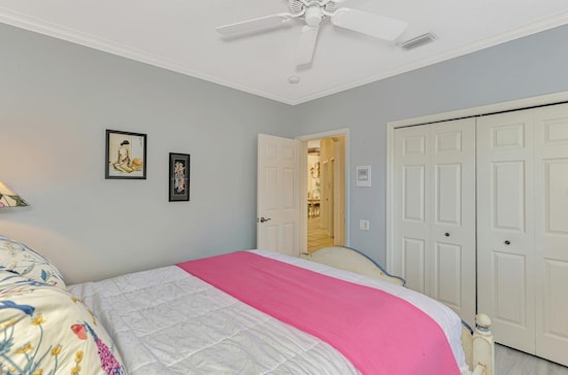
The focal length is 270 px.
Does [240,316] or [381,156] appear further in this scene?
[381,156]

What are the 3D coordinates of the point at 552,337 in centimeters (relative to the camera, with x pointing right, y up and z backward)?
(207, -116, -218)

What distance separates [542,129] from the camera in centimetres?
223

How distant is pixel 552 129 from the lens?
2.20 m

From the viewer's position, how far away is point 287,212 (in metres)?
3.75

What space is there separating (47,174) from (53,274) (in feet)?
4.05

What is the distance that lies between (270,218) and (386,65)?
7.09ft

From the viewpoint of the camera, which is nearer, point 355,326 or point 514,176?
point 355,326

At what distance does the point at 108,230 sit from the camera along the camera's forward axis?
2401 millimetres

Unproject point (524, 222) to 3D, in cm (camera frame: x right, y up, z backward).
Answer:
(196, -29, -232)

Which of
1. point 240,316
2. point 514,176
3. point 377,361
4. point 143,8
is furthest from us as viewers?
point 514,176

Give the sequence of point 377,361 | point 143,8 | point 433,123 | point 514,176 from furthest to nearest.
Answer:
point 433,123
point 514,176
point 143,8
point 377,361

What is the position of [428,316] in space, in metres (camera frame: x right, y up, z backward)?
(0.70, -0.63, -1.36)

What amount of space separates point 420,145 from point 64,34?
335 centimetres

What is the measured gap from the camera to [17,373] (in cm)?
54

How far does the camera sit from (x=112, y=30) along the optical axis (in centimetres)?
220

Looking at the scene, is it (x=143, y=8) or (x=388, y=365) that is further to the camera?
(x=143, y=8)

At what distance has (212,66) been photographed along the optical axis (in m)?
2.87

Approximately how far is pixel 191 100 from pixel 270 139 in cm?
106

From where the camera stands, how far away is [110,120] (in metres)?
2.43

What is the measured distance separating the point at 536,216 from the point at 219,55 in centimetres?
306

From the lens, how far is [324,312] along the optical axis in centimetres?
131

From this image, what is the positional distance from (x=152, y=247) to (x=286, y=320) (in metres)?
1.94
